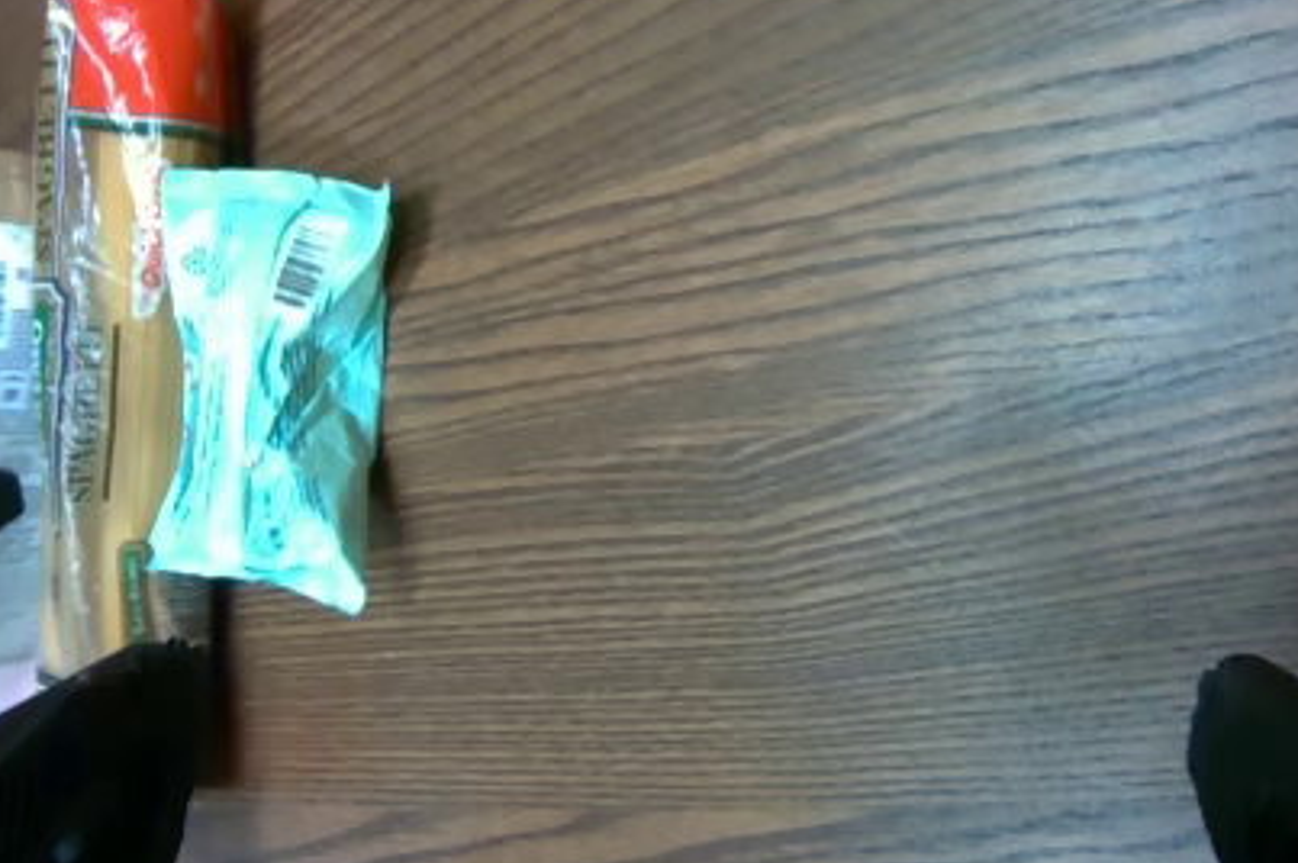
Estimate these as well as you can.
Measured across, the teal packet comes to 56mm.
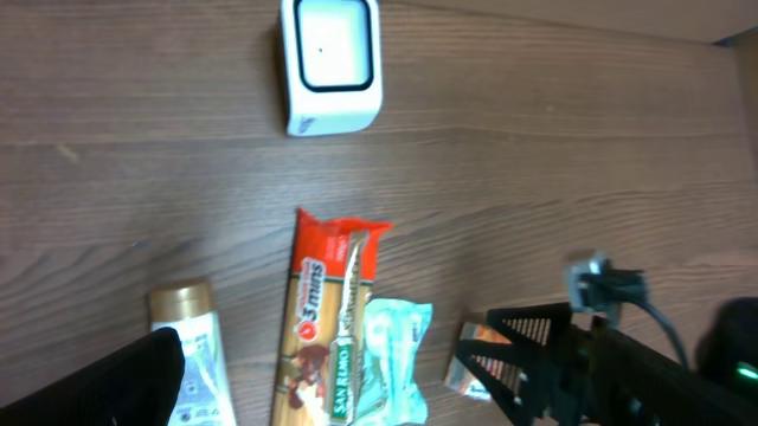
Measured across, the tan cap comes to 33mm.
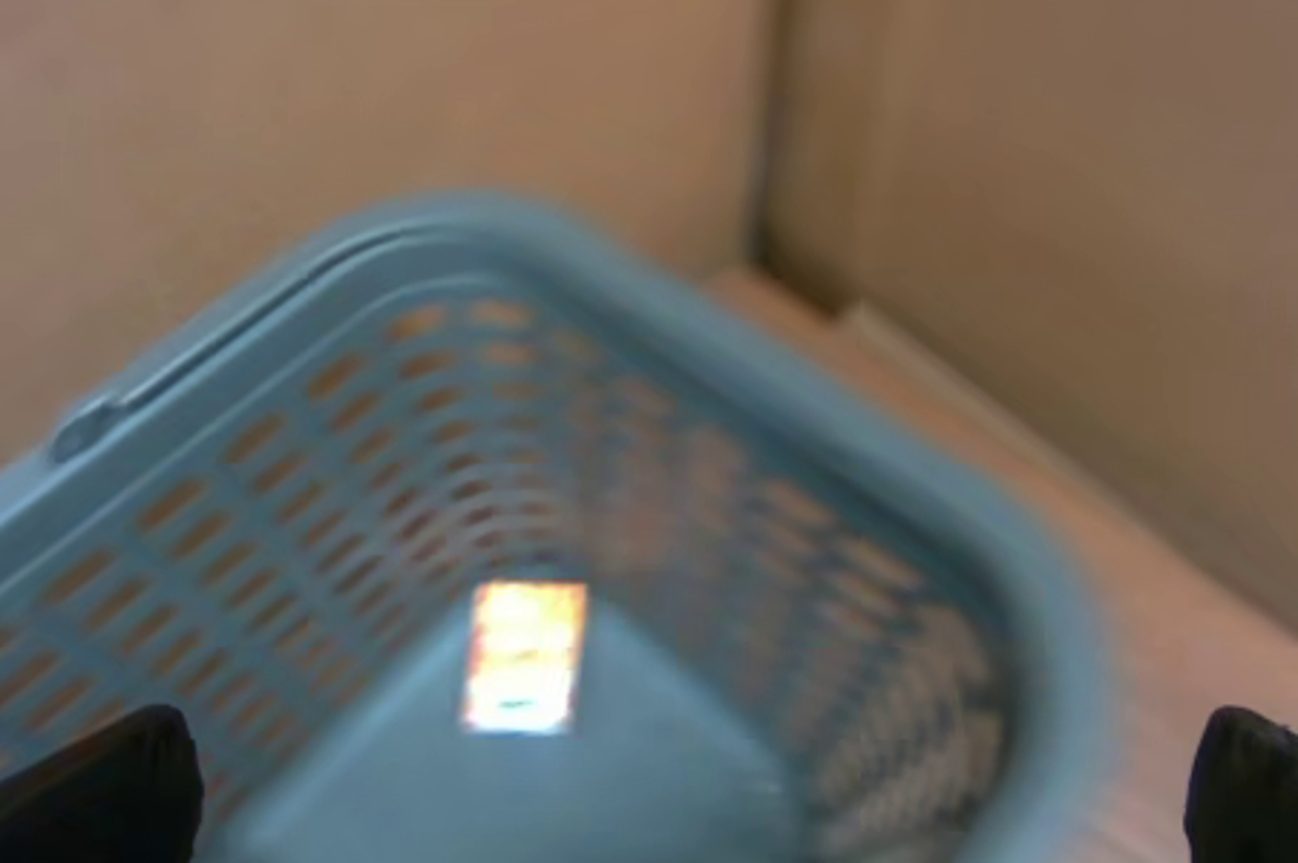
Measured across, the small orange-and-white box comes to 55mm.
